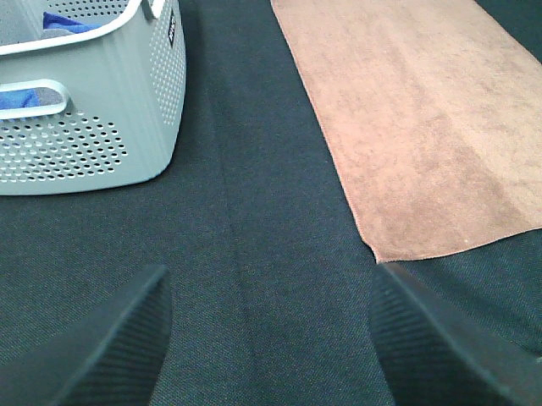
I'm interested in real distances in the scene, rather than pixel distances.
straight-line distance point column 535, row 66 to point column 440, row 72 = 13.0 centimetres
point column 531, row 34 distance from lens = 63.4 centimetres
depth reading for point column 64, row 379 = 6.5 centimetres
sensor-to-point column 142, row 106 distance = 39.5 centimetres
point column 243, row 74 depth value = 58.5 centimetres
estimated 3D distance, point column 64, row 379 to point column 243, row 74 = 55.2 centimetres
